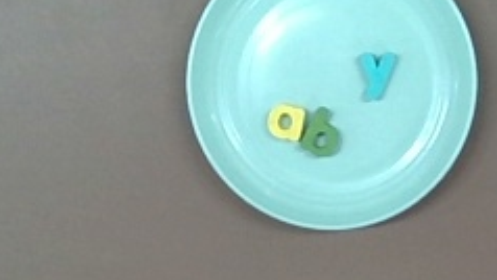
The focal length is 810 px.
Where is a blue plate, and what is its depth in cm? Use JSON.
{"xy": [303, 26], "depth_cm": 56.1}
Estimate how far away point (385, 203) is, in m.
0.58
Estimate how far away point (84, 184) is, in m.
0.61
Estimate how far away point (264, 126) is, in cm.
58.0
